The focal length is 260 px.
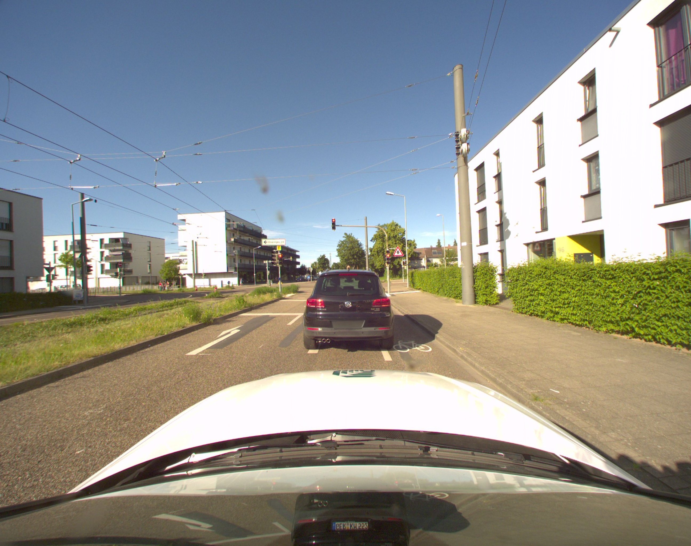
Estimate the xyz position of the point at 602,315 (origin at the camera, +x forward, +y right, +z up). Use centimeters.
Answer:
(549, 536, -93)

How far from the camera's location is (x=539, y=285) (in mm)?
7128

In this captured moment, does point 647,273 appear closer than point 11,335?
Yes

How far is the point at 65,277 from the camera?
2349 inches

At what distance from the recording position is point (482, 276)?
34.4 ft

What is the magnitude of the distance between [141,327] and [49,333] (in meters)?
3.66

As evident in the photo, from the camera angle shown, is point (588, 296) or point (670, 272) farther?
point (588, 296)

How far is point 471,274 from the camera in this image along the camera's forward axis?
10688mm

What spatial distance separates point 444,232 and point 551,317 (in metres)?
25.8

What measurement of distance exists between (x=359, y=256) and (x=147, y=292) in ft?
149

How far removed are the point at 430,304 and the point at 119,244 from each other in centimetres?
7333

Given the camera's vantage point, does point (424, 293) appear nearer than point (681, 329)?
No

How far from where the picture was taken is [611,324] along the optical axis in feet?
18.4

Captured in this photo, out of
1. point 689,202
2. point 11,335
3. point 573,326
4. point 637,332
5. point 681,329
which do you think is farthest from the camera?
point 11,335

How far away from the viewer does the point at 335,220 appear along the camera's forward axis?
19.6 meters

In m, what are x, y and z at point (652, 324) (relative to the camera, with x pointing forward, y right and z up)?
(4.56, 5.33, -0.93)

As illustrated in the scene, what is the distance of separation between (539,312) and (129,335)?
423 inches

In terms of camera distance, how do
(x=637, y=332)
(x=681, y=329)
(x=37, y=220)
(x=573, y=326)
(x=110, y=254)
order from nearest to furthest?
1. (x=681, y=329)
2. (x=637, y=332)
3. (x=573, y=326)
4. (x=37, y=220)
5. (x=110, y=254)

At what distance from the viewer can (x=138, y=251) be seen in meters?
63.2

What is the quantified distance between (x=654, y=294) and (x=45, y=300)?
31548 millimetres

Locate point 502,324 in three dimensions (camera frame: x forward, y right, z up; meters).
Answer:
(6.58, 3.86, -1.34)

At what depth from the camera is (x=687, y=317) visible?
4.04 meters

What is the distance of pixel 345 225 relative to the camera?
64.8 feet
